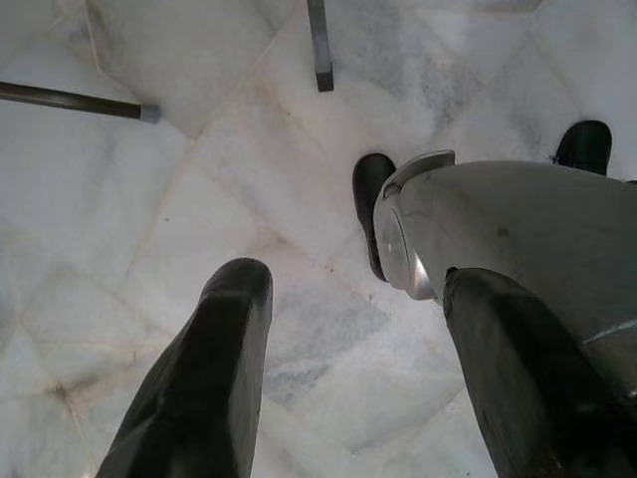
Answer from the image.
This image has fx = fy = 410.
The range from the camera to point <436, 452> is 71.1 cm.
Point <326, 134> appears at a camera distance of 59.7 cm.
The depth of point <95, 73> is 59.0 cm.
